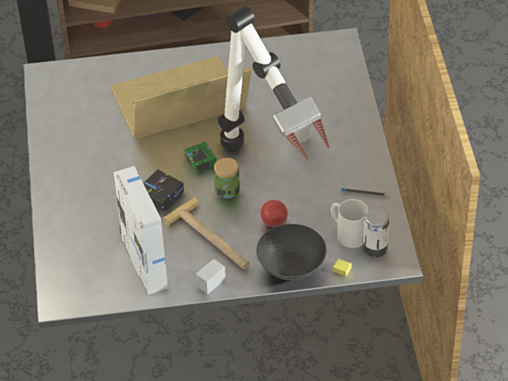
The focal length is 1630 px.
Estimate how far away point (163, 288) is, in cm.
437.9
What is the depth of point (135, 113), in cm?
463.3
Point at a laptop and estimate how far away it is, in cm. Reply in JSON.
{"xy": [176, 100], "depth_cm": 465.0}
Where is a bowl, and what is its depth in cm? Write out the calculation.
Position in the image: (291, 251)
Edges: (256, 252), (325, 252)
Size in the image = 325 − 256 = 69 px
Physical size ≈ 18.6 cm
Depth = focal length × physical size ÷ size in the image = 1630 × 18.6 ÷ 69 = 439.4 cm
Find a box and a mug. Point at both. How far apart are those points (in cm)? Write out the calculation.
Box: pixel (140, 230), depth ≈ 417.9 cm
Mug: pixel (350, 222), depth ≈ 439.1 cm
Offset across the image ≈ 54.9 cm
Depth offset = 439.1 − 417.9 = 21.2 cm
Straight-line distance = √(offset across the image² + depth offset²) = √(54.9² + 21.2²) = 58.9 cm
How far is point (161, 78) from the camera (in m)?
4.92
